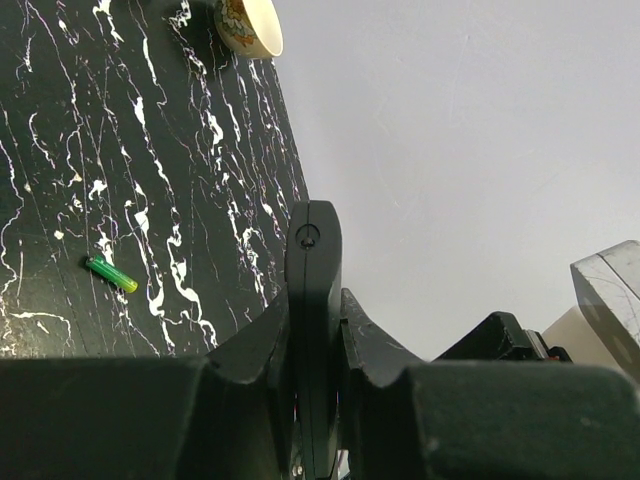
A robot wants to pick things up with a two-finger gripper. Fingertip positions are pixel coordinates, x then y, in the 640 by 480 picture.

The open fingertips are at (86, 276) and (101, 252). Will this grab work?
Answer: Yes

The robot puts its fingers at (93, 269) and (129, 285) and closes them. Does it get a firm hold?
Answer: No

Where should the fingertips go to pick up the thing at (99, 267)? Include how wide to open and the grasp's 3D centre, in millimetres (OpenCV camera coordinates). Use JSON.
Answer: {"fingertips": [[71, 243], [142, 301]], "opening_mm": 76, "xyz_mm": [-166, 25, 303]}

